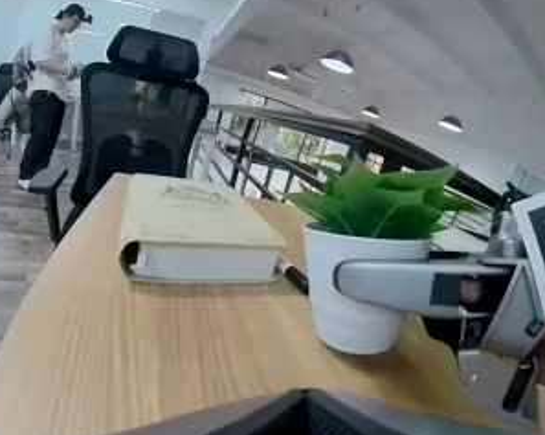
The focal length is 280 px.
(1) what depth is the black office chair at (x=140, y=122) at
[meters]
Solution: around 1.061 meters
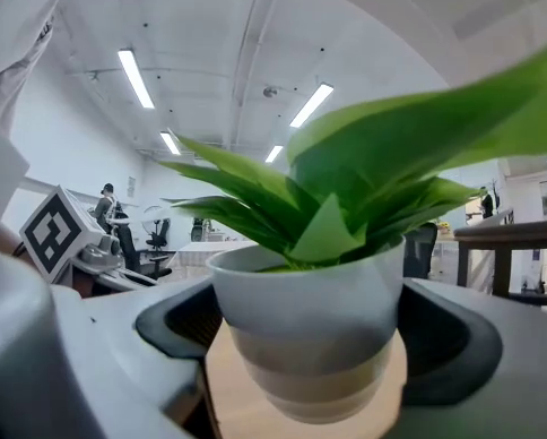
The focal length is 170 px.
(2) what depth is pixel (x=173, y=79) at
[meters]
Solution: around 2.284 meters
